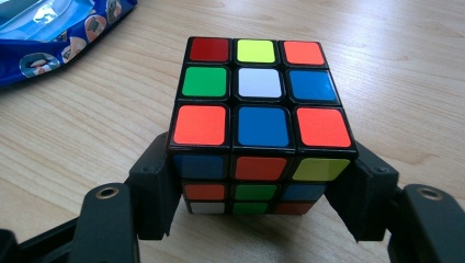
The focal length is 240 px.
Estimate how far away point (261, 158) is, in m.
0.066
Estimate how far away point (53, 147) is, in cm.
12.8
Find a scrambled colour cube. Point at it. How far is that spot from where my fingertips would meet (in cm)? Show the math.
Where the fingertips would meet: pixel (250, 149), depth ≈ 11.2 cm
Scrambled colour cube: pixel (261, 87), depth ≈ 7.6 cm
Forward = object depth − fingertip depth = 7.6 − 11.2 = -3.6 cm
Right of the fingertips ≈ 0.1 cm
Down from the fingertips ≈ -2.3 cm
Distance = √(forward² + right² + down²) = √((-3.6)² + 0.1² + (-2.3)²) = 4.3 cm
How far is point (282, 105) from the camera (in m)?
0.074
